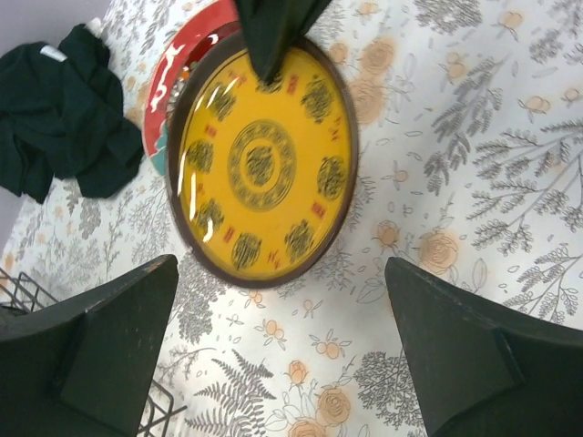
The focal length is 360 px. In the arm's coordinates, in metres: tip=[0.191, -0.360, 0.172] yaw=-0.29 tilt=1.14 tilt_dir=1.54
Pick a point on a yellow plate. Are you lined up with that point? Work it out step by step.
Yellow plate: pixel (261, 163)
Where the gripper would land if lowered straight down: (376, 278)
Gap right in the picture: about -0.038 m
Gap up in the picture: about 0.066 m
Picture right, in the arm's axes = (cos(yaw), sin(yaw)) = (cos(-0.29), sin(-0.29)) = (0.958, -0.286)
Picture up, in the arm's axes = (-sin(yaw), cos(yaw)) = (0.286, 0.958)
Move = gap right * picture right + gap up * picture up = -0.038 * (0.958, -0.286) + 0.066 * (0.286, 0.958) = (-0.018, 0.074) m
Goal = tip + move = (0.191, -0.360) + (-0.018, 0.074) = (0.173, -0.286) m
Length of the move = sqrt((-0.018)^2 + 0.074^2) = 0.076 m
Lined up (within 0.02 m)? 0.076 >= 0.02, so no
